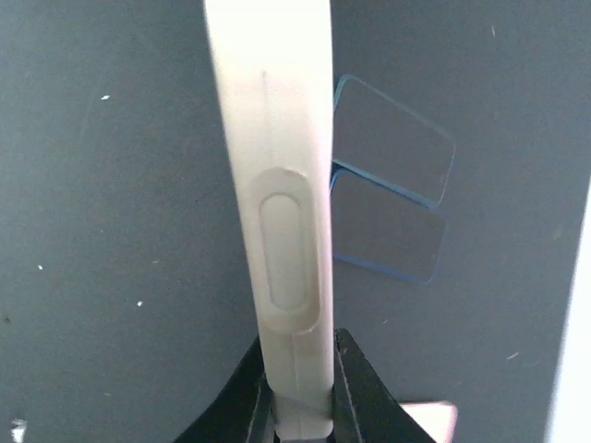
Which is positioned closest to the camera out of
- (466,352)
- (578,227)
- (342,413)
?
(342,413)

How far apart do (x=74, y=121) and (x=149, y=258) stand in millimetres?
93

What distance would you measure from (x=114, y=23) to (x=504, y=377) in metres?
0.56

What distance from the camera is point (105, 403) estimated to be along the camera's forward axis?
23.3 cm

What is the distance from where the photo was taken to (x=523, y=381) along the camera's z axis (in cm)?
49.1

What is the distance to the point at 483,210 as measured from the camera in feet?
1.32

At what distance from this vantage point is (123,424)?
0.24 metres

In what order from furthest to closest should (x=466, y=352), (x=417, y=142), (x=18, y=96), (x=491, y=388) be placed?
(x=491, y=388) > (x=466, y=352) > (x=417, y=142) > (x=18, y=96)

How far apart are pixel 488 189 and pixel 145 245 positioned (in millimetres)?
361

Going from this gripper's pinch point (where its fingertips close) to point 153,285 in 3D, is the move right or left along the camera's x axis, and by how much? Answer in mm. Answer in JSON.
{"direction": "left", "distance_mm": 94}

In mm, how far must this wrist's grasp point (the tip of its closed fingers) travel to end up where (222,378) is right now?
202

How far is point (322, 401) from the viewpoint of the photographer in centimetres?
6.2

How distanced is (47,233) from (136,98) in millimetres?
95

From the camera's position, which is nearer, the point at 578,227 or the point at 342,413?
the point at 342,413

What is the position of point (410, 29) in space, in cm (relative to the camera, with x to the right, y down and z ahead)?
(10.6, -17.3, 32.1)

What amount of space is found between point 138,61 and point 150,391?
21.7cm

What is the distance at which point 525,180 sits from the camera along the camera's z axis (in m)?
0.44

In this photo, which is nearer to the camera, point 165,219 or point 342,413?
point 342,413

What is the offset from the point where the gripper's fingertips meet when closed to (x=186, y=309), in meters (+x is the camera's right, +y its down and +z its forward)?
(-0.076, 0.027, 0.156)

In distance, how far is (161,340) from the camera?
0.25 metres

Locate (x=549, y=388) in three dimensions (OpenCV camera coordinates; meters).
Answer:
(0.383, 0.246, 0.531)

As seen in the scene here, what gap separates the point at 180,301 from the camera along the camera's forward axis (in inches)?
9.80

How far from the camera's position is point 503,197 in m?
0.42

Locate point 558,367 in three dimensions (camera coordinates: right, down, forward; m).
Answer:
(0.400, 0.218, 0.537)

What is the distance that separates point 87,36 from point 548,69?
19.44 inches

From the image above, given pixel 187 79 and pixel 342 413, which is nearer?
pixel 342 413

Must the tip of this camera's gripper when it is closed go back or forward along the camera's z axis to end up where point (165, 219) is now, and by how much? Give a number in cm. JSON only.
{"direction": "forward", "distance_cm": 14.2}
